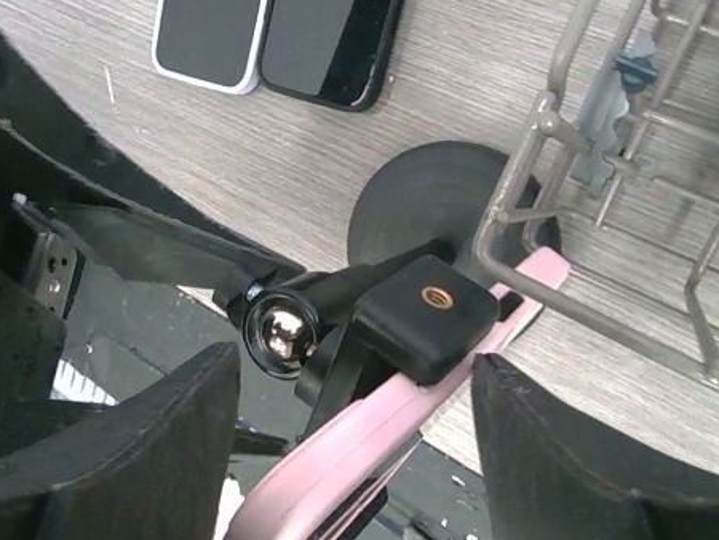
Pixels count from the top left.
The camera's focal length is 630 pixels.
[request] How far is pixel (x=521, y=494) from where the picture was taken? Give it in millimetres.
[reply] About 97 mm
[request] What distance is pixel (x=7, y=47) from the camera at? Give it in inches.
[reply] About 5.8 in
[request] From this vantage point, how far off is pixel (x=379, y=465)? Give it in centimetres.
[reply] About 12.4 cm
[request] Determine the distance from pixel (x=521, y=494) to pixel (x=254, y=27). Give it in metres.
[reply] About 0.315 m
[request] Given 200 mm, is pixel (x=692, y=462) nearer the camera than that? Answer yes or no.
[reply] No
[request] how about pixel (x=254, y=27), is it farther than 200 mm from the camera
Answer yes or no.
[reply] Yes
